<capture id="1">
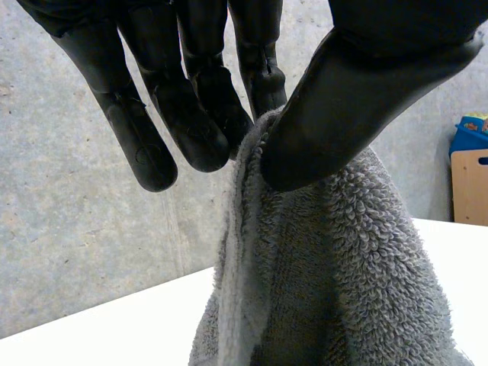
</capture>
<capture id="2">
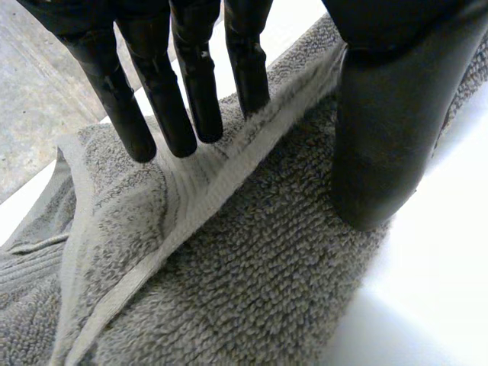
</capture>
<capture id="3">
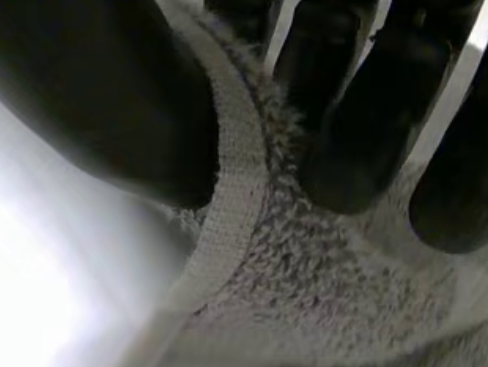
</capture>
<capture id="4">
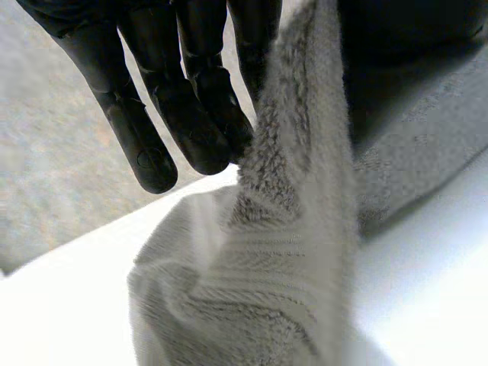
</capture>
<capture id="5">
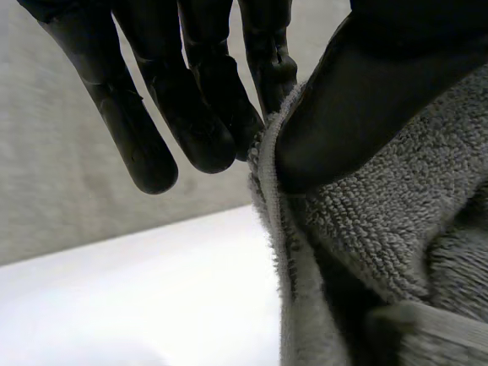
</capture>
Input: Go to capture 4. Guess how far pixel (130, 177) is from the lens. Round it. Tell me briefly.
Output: Roughly 0.6 meters.
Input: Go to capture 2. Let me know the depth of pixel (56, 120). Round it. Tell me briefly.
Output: Approximately 0.5 meters.
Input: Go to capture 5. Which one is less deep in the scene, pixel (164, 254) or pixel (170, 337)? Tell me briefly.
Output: Pixel (170, 337).
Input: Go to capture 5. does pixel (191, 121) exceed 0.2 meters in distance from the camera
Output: No.
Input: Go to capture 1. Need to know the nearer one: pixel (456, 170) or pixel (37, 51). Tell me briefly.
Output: Pixel (37, 51), it seems.
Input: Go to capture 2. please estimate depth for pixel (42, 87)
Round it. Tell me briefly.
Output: Looks like 0.5 meters.
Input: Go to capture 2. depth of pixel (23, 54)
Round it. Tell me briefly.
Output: Around 0.5 meters.
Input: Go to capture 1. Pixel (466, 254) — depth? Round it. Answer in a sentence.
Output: I'd say 0.6 meters.
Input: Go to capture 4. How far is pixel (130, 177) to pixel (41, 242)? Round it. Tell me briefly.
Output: Roughly 0.2 meters.
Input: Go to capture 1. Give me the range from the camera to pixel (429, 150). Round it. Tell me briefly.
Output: 1.2 meters.
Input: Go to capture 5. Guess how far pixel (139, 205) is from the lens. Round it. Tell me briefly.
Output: 0.6 meters or so.
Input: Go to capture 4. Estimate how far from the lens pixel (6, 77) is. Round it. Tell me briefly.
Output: Looks like 0.5 meters.
